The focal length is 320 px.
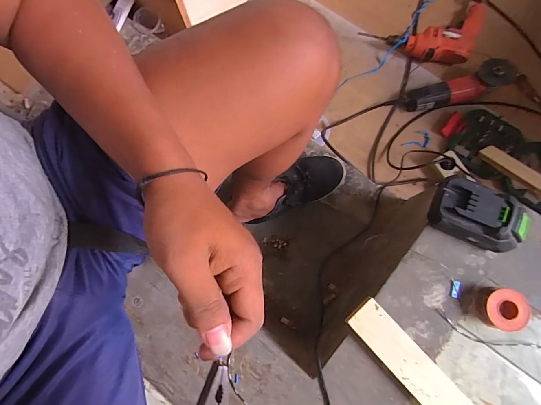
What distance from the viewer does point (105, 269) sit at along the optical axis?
348mm

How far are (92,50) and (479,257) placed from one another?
544mm

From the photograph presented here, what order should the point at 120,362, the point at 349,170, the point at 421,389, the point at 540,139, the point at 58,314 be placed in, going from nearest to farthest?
the point at 58,314, the point at 120,362, the point at 421,389, the point at 349,170, the point at 540,139

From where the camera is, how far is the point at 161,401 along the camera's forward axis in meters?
0.44

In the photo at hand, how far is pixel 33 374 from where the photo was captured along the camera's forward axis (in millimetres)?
305

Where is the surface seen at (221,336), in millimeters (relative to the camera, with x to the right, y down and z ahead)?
(-30, 81, 191)

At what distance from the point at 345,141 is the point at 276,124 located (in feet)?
2.11

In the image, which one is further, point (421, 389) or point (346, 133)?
point (346, 133)

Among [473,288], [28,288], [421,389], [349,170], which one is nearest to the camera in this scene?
[28,288]

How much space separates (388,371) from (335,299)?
0.805 feet

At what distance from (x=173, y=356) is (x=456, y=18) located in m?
1.19

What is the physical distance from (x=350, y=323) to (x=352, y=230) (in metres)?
0.30

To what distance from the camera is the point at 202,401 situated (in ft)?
0.61

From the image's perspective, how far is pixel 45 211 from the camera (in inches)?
10.78

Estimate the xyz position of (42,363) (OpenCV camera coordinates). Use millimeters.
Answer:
(-223, 158, 309)

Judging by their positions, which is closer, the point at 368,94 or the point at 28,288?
the point at 28,288

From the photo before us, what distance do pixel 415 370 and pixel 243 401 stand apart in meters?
0.24

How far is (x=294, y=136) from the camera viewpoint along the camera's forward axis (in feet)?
1.20

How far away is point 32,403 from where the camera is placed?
0.993ft

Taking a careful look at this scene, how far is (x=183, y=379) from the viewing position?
0.44 meters

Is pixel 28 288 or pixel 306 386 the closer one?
pixel 28 288

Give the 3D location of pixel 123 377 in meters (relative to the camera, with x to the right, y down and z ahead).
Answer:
(-0.173, 0.206, 0.372)

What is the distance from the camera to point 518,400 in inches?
17.16
